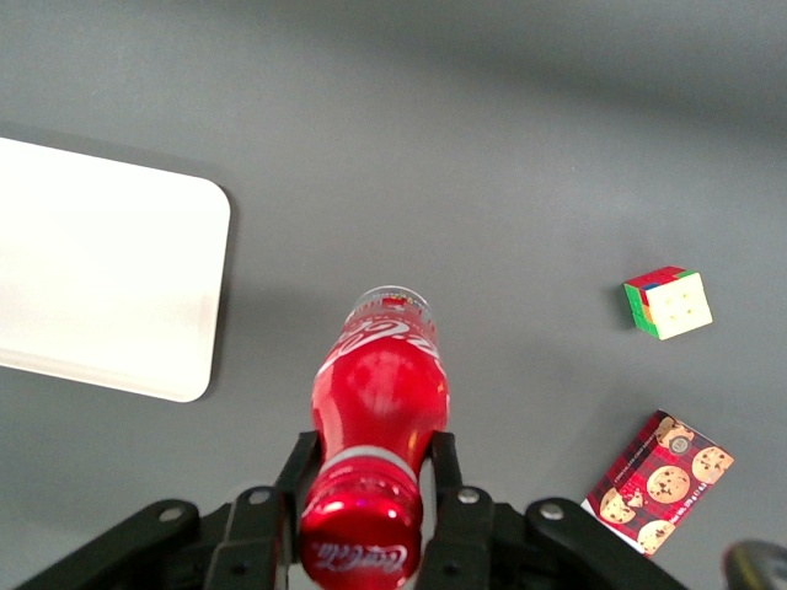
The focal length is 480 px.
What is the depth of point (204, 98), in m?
0.513
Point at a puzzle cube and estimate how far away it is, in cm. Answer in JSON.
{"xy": [668, 300], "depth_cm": 48.7}
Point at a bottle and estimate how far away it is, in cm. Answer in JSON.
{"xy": [381, 384], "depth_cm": 15.5}
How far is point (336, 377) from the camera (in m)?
0.165
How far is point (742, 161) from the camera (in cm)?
51.2
